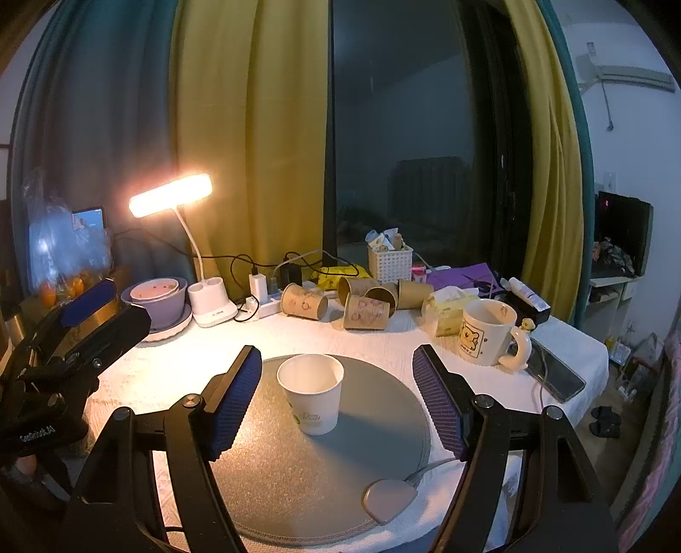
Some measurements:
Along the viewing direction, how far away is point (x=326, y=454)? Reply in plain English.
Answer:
About 24.7 centimeters from the camera.
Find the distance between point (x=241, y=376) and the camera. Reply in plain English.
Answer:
Its depth is about 9.2 centimeters.
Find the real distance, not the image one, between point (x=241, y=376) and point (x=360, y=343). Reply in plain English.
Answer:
My estimate is 39.6 centimeters.
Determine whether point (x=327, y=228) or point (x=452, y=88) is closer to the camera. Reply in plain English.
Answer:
point (x=327, y=228)
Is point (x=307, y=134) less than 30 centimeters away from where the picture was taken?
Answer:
no
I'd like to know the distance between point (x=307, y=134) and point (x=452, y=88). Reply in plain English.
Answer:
About 88.0 centimeters apart.
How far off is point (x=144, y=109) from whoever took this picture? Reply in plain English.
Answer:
I'd estimate 36.2 centimeters.
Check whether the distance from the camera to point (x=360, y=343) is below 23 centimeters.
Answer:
no
